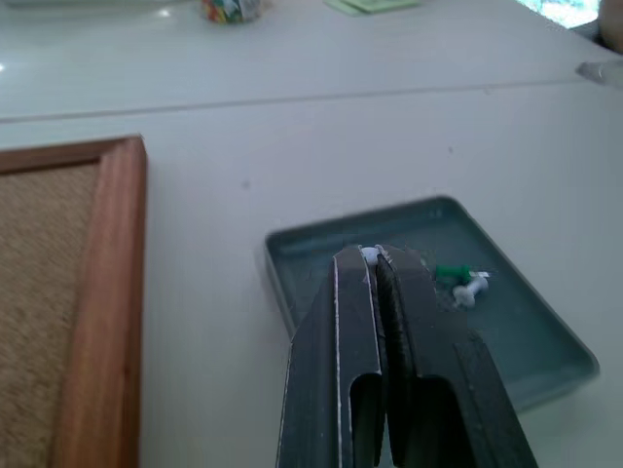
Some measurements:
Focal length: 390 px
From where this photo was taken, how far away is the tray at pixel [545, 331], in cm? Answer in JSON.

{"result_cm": 14.2}

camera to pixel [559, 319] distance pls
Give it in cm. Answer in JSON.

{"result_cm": 14.2}

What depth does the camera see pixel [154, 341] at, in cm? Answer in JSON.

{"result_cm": 13.4}

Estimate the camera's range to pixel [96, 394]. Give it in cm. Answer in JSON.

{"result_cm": 10.9}

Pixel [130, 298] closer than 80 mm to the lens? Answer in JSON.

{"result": false}

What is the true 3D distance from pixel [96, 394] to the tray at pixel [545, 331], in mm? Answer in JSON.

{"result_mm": 154}

